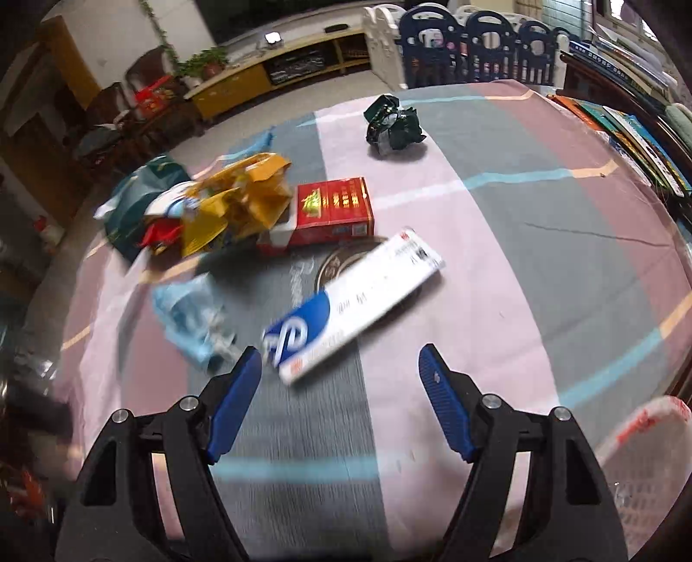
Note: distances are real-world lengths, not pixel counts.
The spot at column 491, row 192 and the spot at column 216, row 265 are twenty-eight centimetres apart.
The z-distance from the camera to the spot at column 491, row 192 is twenty-two centimetres.
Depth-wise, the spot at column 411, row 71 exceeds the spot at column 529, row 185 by eighty-five centimetres.
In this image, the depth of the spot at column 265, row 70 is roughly one hundred fifty centimetres.
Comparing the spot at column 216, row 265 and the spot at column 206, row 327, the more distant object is the spot at column 216, row 265.
